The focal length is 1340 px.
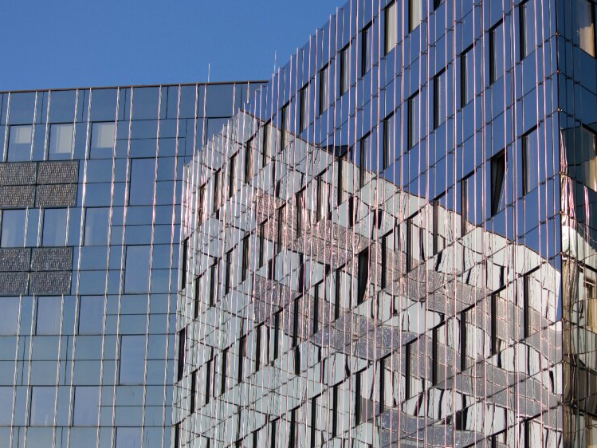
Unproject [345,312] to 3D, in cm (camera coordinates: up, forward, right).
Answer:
(-350, 5333, 187)

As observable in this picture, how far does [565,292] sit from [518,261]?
272cm

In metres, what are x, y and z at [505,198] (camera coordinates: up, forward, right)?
(0.81, 41.92, 6.46)

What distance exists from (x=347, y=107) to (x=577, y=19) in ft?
50.9

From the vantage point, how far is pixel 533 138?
40621 mm

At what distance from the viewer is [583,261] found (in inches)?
1521

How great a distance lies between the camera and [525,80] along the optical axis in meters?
41.5

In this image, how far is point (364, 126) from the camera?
176 feet

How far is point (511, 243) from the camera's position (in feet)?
135

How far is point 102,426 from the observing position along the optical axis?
78983 mm

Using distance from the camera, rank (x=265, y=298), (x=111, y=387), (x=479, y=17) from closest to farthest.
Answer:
(x=479, y=17), (x=265, y=298), (x=111, y=387)

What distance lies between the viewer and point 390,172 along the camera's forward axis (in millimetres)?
50705

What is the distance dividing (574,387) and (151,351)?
44.7 meters

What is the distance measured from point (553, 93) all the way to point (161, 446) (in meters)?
43.4

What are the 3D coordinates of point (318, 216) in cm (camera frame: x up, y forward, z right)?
(32, 5707, 85)

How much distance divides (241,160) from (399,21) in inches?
752

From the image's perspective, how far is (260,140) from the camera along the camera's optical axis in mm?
65954

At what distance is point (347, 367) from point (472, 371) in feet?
35.1

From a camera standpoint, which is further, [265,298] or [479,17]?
[265,298]

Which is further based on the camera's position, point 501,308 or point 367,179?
point 367,179

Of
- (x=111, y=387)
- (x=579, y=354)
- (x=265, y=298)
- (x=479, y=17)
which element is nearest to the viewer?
(x=579, y=354)

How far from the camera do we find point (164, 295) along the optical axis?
79715mm

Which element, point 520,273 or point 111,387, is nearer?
point 520,273
